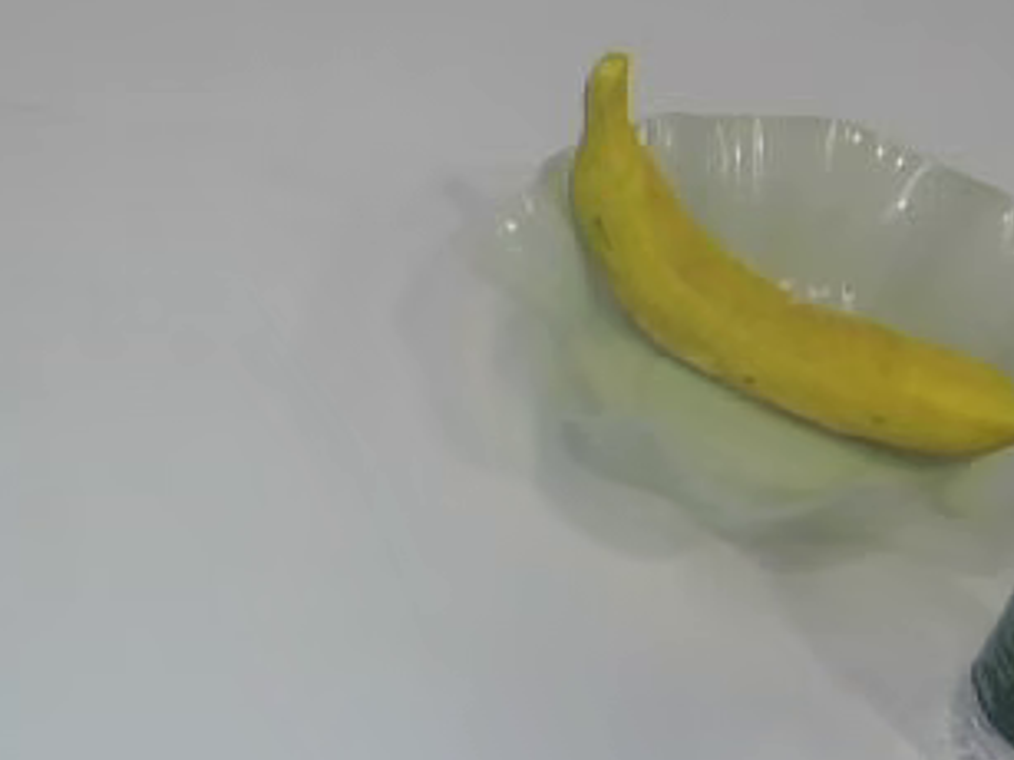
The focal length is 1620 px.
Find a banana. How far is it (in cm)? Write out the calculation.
Pixel: (850, 375)
Edge pixels: (578, 147), (945, 455)
Size in pixels = √((945 - 578)² + (455 - 147)²) = 479 px
Physical size ≈ 17.0 cm
Distance = focal length × physical size / size in pixels = 1620 × 17.0 / 479 = 57.5 cm
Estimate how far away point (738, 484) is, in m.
0.575
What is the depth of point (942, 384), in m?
0.560
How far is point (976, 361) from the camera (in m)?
0.569
